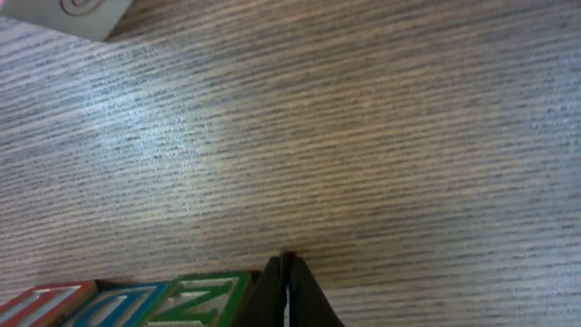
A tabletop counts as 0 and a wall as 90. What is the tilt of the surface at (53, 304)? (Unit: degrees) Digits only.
89
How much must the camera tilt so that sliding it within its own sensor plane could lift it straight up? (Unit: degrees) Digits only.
77
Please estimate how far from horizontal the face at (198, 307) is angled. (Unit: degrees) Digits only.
89
